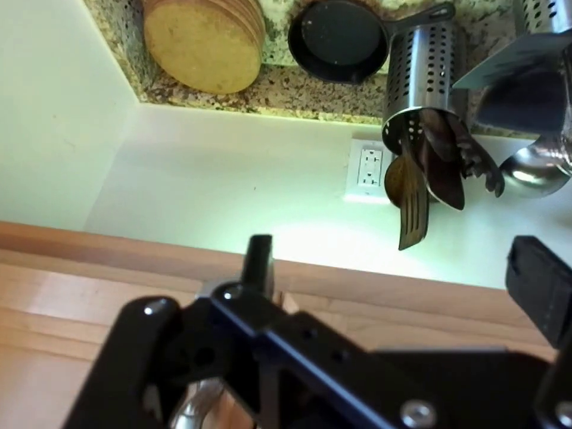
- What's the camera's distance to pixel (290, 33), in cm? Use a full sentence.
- The camera is separated from pixel (290, 33) by 68.6cm.
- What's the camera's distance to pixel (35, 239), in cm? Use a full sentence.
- The camera is separated from pixel (35, 239) by 31.0cm.
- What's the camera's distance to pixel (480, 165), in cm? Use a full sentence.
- The camera is separated from pixel (480, 165) by 47.3cm.
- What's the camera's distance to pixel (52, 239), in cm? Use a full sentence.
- The camera is separated from pixel (52, 239) by 31.0cm.
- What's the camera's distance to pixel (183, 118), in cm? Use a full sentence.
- The camera is separated from pixel (183, 118) by 76.2cm.
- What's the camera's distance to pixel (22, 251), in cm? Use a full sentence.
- The camera is separated from pixel (22, 251) by 30.0cm.
